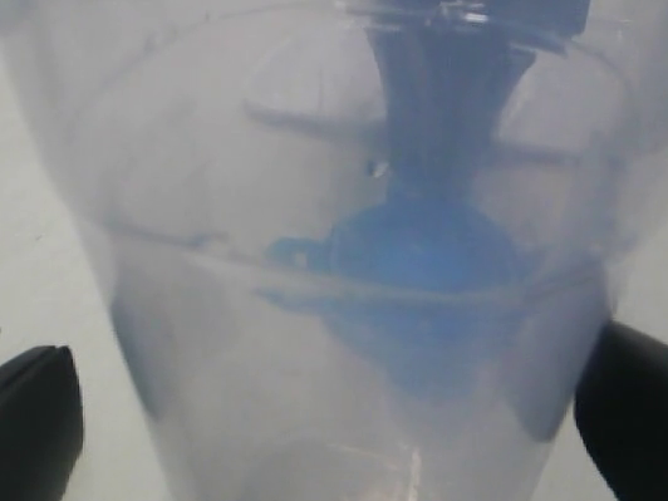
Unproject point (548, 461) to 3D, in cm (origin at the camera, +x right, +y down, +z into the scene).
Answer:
(6.1, 6.0, 18.0)

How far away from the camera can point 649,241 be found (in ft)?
0.835

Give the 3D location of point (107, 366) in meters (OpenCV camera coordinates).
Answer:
(-0.074, 0.038, 0.202)

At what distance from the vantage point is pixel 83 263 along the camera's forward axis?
241 millimetres

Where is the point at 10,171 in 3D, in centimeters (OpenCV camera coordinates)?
(-15.2, -3.7, 29.0)

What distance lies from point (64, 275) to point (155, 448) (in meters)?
0.089

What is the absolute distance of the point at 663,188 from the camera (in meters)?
0.285

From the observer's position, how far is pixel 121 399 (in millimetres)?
192

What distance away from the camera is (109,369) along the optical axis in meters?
0.201

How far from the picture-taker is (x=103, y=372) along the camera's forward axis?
200 millimetres

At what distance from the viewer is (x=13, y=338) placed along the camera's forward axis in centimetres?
21.0

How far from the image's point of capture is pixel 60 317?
21.8 cm

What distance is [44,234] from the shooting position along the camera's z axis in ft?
0.833
